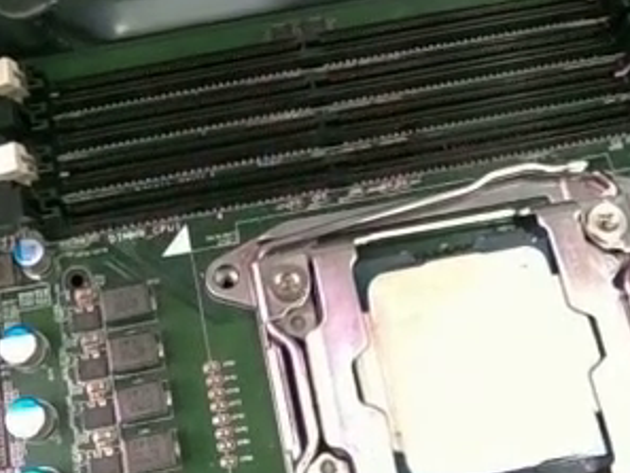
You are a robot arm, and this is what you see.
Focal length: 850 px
> Do you know how wide the cpu is? Tell me briefly.
My estimate is 4.5 centimetres.
